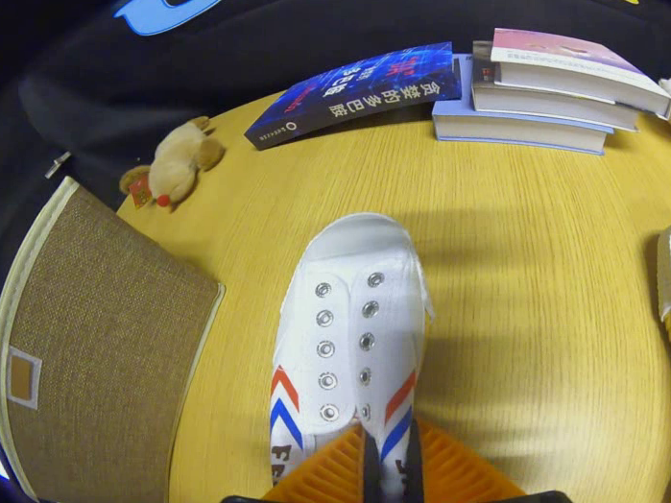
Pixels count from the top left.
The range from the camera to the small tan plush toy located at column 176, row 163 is 41.9 centimetres.
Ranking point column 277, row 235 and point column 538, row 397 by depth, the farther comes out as point column 277, row 235.
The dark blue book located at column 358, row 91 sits 29.9 centimetres from the camera.
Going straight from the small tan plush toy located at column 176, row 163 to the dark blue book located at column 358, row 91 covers 28.9 centimetres.
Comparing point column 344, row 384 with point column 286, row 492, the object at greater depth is point column 344, row 384.
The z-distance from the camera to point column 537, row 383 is 12.9 centimetres.
